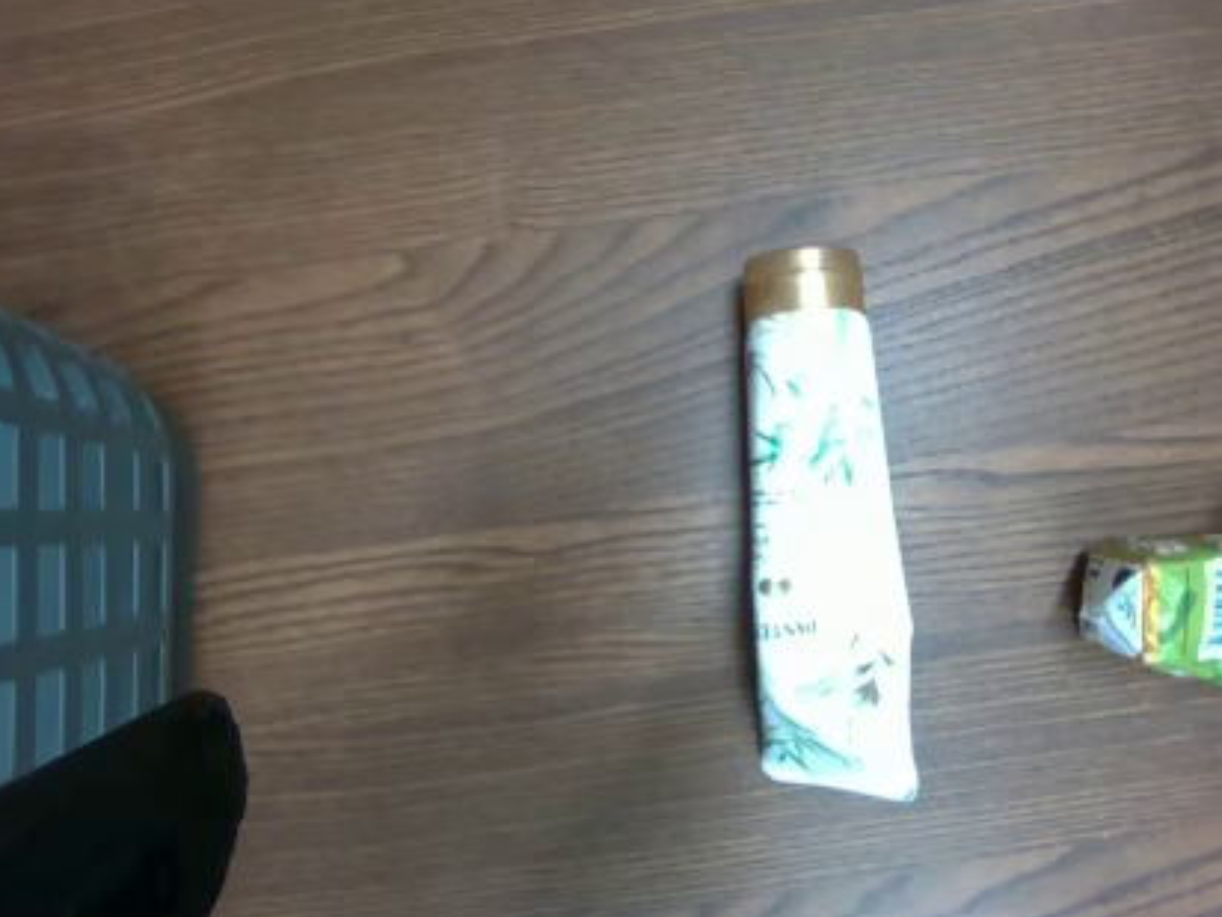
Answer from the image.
Which side of centre would the white tube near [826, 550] appear on in a copy of this photo wrongly mirrored left-to-right twice, right or left? Right.
Starting at the middle of the photo, does the path to the white tube head towards or away from the right border? Towards.
